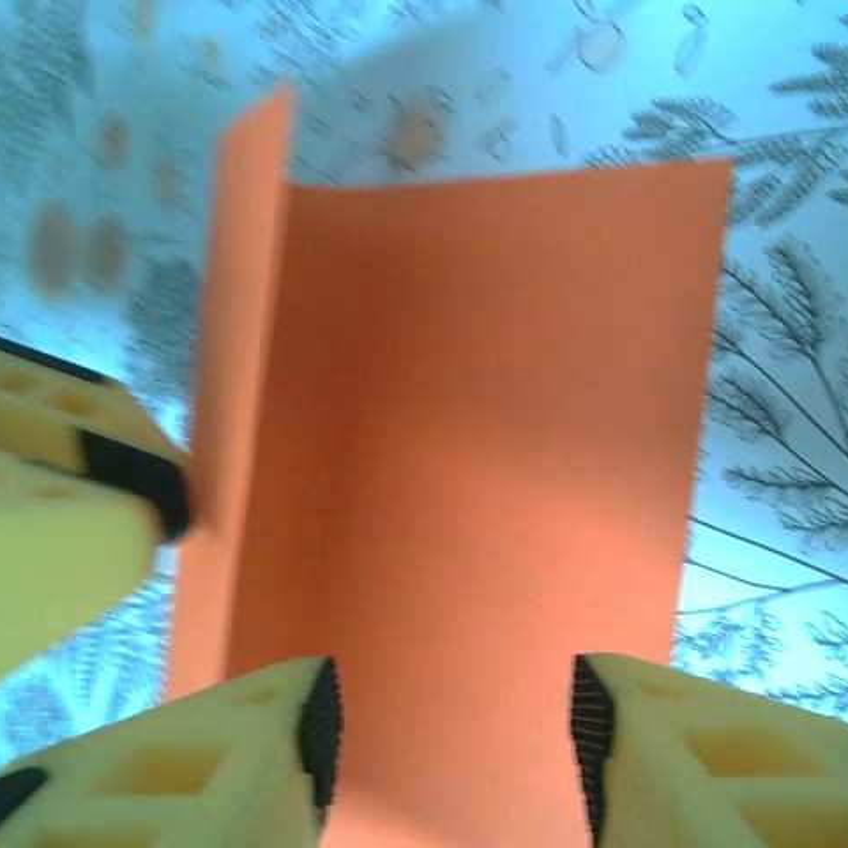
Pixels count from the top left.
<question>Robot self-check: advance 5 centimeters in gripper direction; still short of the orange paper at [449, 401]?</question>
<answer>yes</answer>
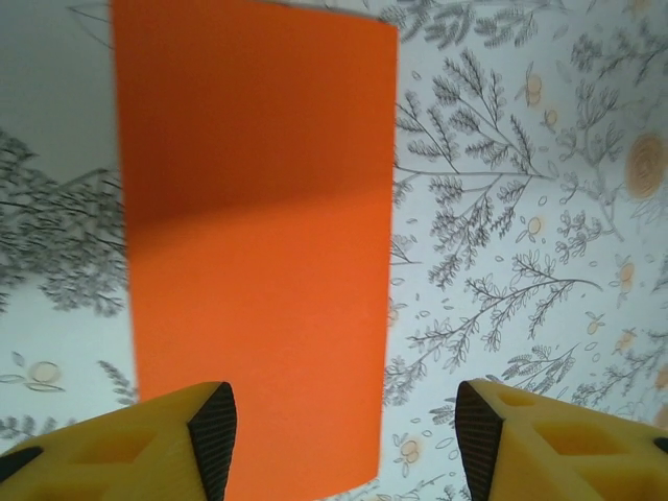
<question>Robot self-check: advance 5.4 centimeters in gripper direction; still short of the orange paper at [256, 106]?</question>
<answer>yes</answer>
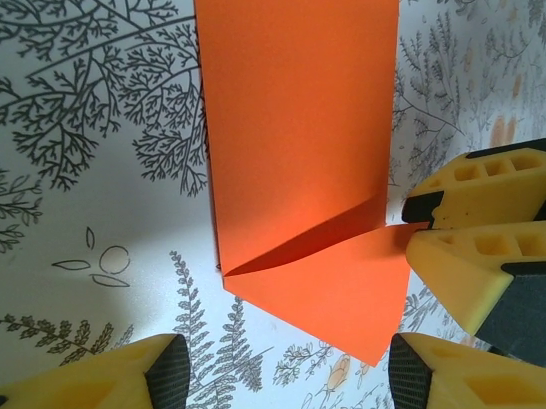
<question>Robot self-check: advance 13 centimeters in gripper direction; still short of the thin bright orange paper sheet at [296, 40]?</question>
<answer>no</answer>
